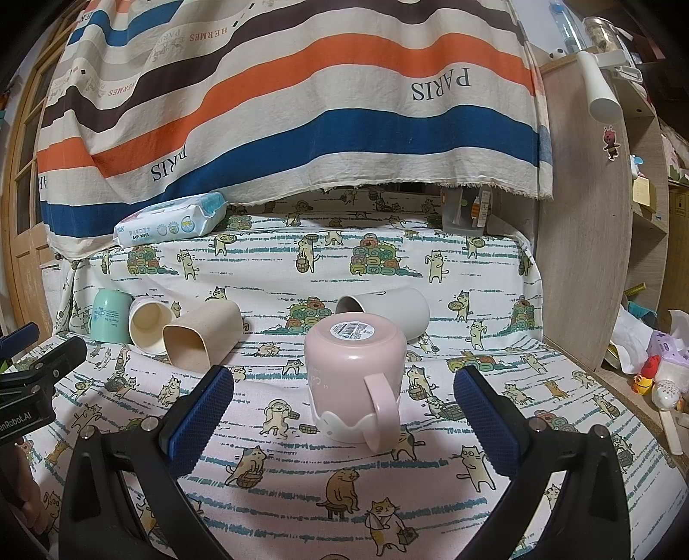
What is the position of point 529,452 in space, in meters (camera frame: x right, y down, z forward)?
(0.053, 0.047, 0.052)

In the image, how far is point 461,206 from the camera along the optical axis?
14.40 inches

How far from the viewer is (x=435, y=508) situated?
5.00 inches

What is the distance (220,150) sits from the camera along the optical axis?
369mm

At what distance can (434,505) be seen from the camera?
130mm

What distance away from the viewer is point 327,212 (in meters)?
0.479

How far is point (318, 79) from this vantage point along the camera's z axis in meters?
0.285

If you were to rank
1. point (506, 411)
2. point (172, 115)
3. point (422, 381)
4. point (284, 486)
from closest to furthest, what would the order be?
point (506, 411) < point (284, 486) < point (422, 381) < point (172, 115)

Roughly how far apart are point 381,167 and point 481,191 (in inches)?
6.31

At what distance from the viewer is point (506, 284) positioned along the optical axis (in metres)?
0.396

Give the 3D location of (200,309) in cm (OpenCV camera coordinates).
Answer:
(-18.9, 2.4, 31.0)

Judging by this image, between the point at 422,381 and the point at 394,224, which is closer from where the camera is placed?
the point at 422,381

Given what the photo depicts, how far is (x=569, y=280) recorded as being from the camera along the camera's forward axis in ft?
1.009

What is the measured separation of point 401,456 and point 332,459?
0.178ft

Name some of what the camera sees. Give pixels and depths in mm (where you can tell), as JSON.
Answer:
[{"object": "pink mug", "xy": [355, 375], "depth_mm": 177}, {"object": "wooden cabinet", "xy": [590, 241]}]

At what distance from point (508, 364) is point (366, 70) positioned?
1.473 ft

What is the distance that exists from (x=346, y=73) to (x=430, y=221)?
0.305 m

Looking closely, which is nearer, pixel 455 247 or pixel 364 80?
pixel 364 80
